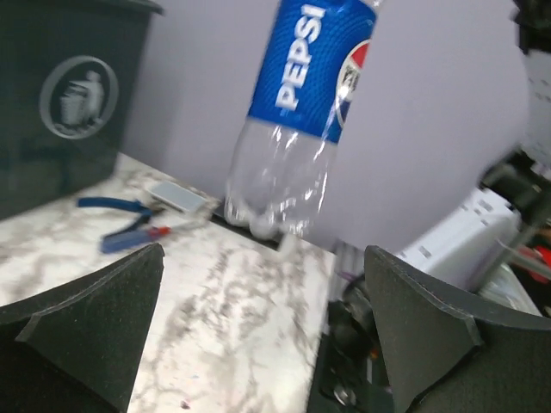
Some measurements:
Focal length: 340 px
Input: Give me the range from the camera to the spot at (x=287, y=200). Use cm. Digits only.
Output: 20
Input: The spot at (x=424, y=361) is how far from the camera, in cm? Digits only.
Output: 9
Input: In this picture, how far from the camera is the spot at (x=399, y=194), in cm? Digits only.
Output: 74
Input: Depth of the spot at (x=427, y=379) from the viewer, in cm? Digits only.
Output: 9
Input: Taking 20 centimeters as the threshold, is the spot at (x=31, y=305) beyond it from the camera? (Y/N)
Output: N.
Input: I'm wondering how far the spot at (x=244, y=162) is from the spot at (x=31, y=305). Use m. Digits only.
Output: 0.13
